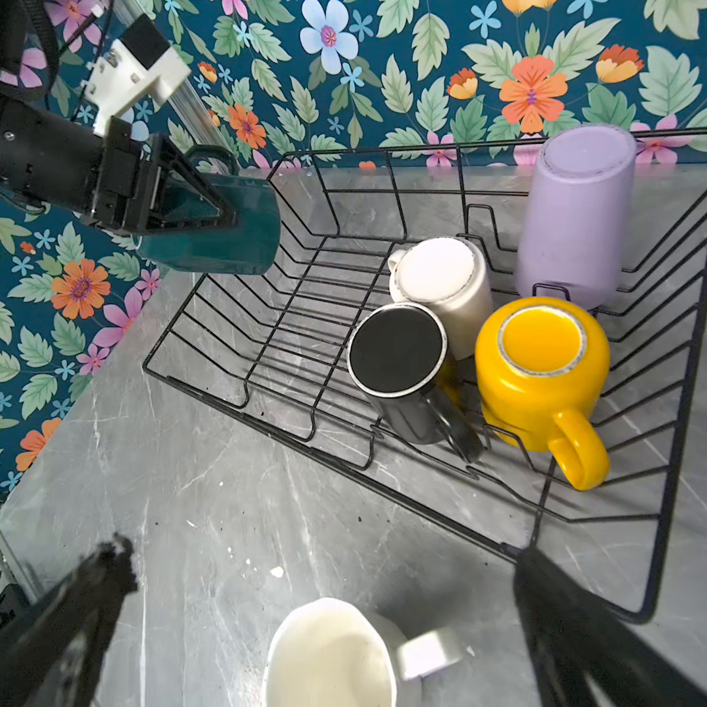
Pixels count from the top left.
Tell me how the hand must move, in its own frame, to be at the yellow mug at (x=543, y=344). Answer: Right 152 millimeters, down 31 millimeters and forward 167 millimeters.
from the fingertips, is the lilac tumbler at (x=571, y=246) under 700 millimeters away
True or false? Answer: True.
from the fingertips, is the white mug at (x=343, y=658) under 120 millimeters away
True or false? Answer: False.
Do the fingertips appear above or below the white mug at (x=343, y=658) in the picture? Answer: Above.
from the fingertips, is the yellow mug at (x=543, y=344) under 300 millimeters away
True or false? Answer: True.
